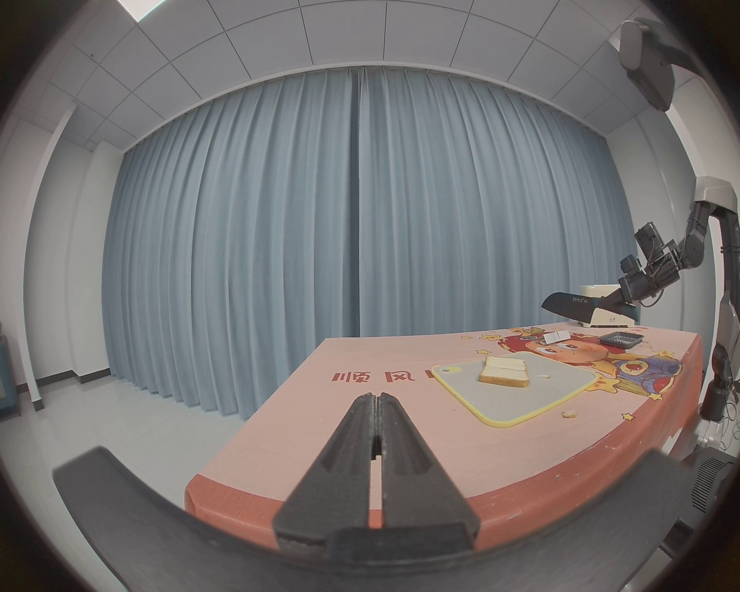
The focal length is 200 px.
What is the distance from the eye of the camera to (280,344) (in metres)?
1.172

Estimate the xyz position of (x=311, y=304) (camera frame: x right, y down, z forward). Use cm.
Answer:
(-33.9, 4.8, 113.9)

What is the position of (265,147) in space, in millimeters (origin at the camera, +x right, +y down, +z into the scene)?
(-733, -1049, 1115)

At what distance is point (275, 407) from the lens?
240 millimetres

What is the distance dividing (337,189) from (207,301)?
115.0 cm

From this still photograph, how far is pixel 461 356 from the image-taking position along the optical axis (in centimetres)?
42.7

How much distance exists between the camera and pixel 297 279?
3.849ft

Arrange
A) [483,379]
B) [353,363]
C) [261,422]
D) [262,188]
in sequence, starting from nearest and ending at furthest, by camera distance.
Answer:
[261,422] < [483,379] < [353,363] < [262,188]

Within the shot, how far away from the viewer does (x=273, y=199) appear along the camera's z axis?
1.160 meters

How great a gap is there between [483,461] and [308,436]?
0.578ft

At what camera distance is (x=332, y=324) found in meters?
1.156

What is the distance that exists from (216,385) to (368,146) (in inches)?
76.92

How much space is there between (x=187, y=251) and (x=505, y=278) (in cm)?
222.9

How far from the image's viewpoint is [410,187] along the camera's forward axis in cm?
116.1

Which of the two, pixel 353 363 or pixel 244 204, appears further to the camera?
pixel 244 204

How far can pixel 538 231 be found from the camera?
3.807 feet

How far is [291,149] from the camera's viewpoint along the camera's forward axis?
112.6cm

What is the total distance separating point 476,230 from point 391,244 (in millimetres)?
563

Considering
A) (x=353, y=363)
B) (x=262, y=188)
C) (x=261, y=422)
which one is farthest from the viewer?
(x=262, y=188)

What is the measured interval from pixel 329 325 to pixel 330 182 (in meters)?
0.883

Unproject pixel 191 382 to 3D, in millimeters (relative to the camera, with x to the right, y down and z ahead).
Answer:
(-1379, 674, 1158)

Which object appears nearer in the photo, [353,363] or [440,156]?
[353,363]

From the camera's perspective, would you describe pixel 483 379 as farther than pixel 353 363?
No
